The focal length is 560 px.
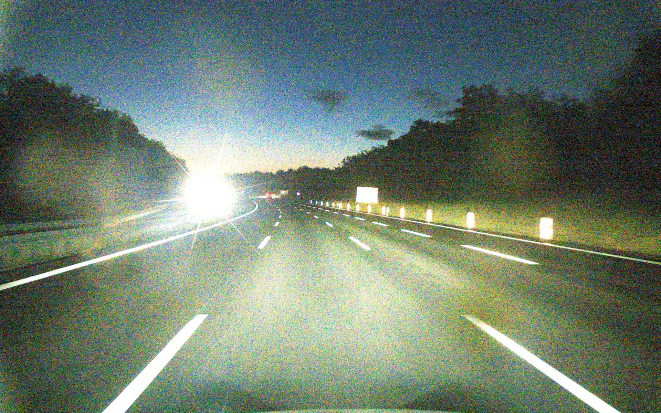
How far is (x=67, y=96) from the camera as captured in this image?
253ft

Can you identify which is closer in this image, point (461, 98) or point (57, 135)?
point (461, 98)

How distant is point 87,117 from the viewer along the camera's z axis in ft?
257

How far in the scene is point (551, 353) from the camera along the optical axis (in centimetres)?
572

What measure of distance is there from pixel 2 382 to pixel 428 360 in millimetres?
3836

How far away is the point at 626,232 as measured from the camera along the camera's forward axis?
24261 mm

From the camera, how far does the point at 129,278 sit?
36.8 feet

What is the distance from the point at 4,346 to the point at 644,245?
73.1 ft

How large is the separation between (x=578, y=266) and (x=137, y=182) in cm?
2006

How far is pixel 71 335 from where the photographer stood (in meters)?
6.37

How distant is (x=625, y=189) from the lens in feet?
93.1

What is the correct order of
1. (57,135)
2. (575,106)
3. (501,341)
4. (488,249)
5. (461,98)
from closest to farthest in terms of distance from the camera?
(501,341) → (488,249) → (575,106) → (461,98) → (57,135)

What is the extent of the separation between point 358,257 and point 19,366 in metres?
11.3

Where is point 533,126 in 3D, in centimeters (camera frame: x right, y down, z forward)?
(1566, -580, 4405)

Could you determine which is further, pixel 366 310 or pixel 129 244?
pixel 129 244

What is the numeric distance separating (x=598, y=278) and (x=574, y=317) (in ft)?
15.8

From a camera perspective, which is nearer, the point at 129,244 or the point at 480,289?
the point at 480,289

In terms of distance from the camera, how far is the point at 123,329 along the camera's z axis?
669cm

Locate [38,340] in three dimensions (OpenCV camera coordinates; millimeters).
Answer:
(-3294, 1451, 6160)

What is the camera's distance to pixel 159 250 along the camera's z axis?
17.3 m

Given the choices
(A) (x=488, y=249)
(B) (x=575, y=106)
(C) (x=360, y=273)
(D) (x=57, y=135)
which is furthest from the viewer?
(D) (x=57, y=135)

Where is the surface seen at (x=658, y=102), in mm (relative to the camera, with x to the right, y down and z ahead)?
(15660, -4664, 26954)

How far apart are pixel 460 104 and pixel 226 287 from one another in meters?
56.0
